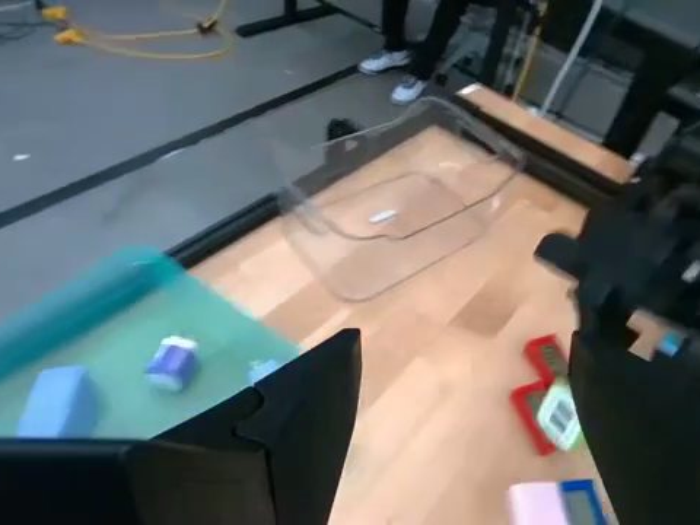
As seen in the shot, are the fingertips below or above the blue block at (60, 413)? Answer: above
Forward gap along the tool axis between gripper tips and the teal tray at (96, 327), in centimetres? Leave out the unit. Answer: 28.7
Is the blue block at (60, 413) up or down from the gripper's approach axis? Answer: down
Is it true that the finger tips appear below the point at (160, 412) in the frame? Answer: no
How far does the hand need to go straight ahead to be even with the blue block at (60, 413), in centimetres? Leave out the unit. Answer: 18.2
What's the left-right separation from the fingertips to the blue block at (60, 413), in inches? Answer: 10.6 left
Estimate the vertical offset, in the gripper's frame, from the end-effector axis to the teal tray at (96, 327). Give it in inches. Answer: 5.6 down
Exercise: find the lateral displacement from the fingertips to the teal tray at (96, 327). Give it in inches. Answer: 12.1 left
